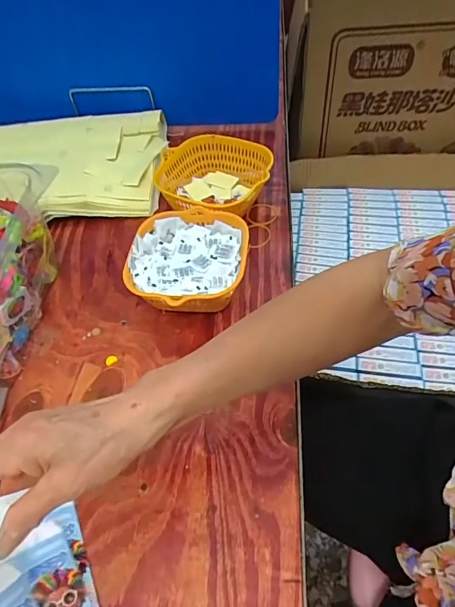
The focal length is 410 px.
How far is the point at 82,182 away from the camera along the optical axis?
622mm

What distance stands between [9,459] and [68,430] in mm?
38

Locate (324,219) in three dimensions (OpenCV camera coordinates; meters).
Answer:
(0.193, -0.167, 0.808)

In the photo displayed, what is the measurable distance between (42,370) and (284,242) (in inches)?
13.40

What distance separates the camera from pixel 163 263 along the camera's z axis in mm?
487

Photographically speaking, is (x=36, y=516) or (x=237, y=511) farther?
(x=237, y=511)

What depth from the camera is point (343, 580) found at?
83.6cm

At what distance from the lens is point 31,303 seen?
47.8 cm

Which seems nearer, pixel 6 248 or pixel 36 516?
pixel 36 516

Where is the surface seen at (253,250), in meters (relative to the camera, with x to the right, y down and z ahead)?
(0.035, -0.071, 0.542)

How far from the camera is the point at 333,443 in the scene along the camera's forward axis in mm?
592

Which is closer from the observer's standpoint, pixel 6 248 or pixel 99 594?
pixel 99 594

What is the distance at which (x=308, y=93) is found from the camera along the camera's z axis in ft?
2.677

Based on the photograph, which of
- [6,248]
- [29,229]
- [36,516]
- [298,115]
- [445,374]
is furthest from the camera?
[298,115]

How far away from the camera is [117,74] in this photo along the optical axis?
0.634 metres

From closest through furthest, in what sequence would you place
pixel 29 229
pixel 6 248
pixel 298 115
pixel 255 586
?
pixel 255 586
pixel 6 248
pixel 29 229
pixel 298 115

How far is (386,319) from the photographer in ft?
1.062

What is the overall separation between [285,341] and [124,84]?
560 millimetres

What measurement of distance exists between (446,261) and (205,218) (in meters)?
0.305

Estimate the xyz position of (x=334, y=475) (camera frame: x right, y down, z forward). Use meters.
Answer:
(0.157, 0.251, 0.593)

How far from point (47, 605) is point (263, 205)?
1.683 ft

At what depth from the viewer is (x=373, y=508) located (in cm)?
57.7

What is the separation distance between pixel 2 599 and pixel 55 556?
0.204 feet
